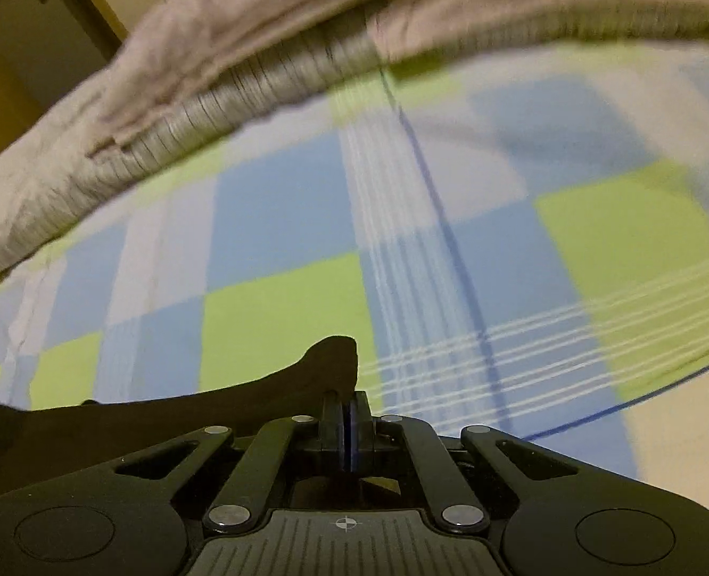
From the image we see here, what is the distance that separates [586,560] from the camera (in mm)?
43

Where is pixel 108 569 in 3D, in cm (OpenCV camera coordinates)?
(-3.4, 3.9, 3.8)

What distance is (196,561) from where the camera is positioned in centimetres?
4.5

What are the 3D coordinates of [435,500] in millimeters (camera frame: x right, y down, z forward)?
(14, 35, 61)

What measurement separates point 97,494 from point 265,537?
3.1 cm

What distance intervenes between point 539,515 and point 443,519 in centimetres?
1.6

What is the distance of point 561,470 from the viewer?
0.067 m

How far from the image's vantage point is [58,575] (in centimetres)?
3.4

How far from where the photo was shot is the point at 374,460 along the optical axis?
0.093m

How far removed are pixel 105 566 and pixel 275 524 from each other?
0.028 m

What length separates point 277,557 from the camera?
47 millimetres

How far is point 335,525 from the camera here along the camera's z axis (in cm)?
5.5

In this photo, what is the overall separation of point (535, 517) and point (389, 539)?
24mm

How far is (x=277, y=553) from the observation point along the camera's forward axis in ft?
0.157

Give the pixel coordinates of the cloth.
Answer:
(134, 432)
